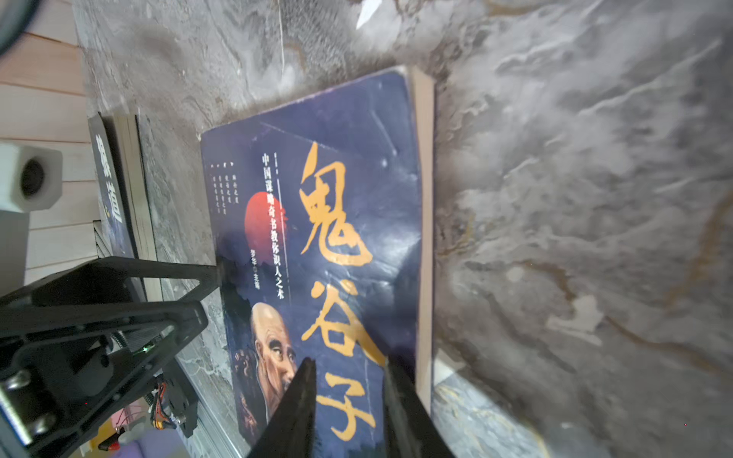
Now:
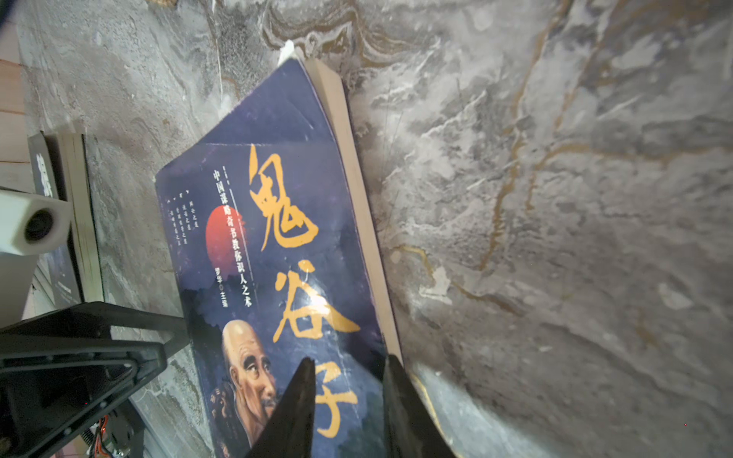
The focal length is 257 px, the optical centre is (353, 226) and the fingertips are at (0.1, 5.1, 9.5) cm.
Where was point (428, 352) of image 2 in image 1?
[552, 397]
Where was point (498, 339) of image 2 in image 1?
[679, 404]
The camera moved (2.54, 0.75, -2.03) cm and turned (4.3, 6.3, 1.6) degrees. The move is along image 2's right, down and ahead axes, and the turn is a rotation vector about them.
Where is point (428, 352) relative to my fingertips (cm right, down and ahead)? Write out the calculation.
In image 1: (552, 397)
Lens distortion: small
Without the rotation = (552, 397) rotated by (-4.3, -6.3, -1.6) degrees = (523, 406)
Disparity in x = 523 − 428 = 95 px
Pixels from centre = 523 − 353 = 170 px
Depth = (focal length × move right − pixels from centre × move ahead) / disparity = (257 × 2.54 − 170 × (-2.03)) / 95 = (652.78 − (-345.1)) / 95 = 997.88 / 95 = 10.5 cm
Right of the camera ≈ 3.1 cm
Down from the camera ≈ 4.8 cm
From the fingertips = (right, down, depth) − fingertips = (3.1, 4.8, 10.5) − (0.1, 5.1, 9.5) = (3.0, -0.3, 1.0) cm
Would closing now pinch that exact spot? maybe
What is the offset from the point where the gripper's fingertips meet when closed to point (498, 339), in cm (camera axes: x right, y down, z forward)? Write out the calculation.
In image 1: (679, 404)
Lens distortion: small
Without the rotation = (679, 404) rotated by (-4.3, -6.3, -1.6) degrees = (632, 401)
Disparity in x = 632 − 498 = 134 px
Pixels from centre = 632 − 353 = 279 px
Depth = (focal length × move right − pixels from centre × move ahead) / disparity = (257 × 2.54 − 279 × (-2.03)) / 134 = (652.78 − (-566.37)) / 134 = 1219.15 / 134 = 9.1 cm
Right of the camera ≈ 5.2 cm
Down from the camera ≈ 3.8 cm
From the fingertips = (right, down, depth) − fingertips = (5.2, 3.8, 9.1) − (0.1, 5.1, 9.5) = (5.1, -1.3, -0.4) cm
Would closing now pinch that exact spot? no
